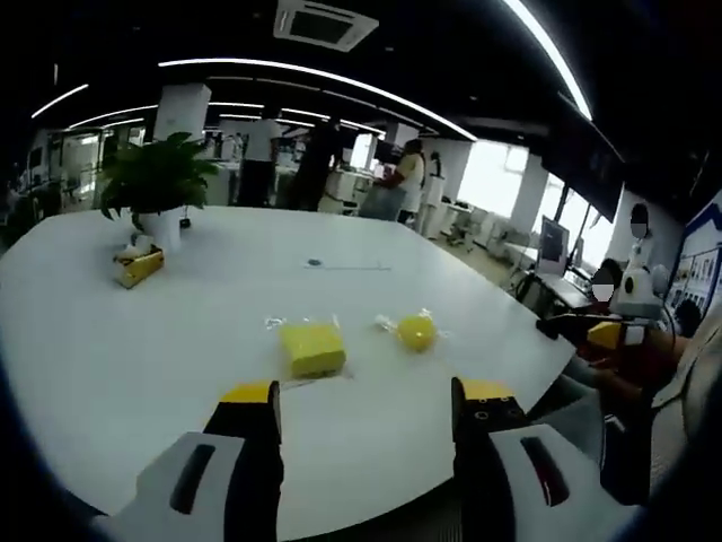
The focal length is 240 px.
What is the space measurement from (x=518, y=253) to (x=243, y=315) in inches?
92.93

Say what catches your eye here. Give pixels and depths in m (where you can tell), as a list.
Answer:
- square block (314, 346): 0.336 m
- large white table (135, 339)
- small yellow box (138, 265)
- potted plant (159, 185)
- round block (414, 331): 0.435 m

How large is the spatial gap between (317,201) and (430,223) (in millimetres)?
2159

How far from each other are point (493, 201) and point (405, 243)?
4.80 meters

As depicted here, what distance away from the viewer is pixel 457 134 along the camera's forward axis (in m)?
5.50

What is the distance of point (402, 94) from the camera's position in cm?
375.9

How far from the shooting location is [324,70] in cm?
298.5

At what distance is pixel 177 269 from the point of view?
45.6 cm

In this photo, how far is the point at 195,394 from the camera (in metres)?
0.23

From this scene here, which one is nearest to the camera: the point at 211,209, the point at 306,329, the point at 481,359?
the point at 306,329

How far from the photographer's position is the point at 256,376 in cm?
29.7

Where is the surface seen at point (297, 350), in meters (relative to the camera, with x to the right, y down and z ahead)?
(-0.097, 0.114, 0.319)

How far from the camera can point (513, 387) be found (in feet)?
1.24

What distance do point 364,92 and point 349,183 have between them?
2421mm

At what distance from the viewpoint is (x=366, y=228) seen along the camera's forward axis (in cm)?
114.7

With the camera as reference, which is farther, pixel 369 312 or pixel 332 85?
pixel 332 85

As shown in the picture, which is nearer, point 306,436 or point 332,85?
point 306,436

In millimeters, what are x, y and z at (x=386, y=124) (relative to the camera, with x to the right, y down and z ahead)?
(645, -4468, 6339)
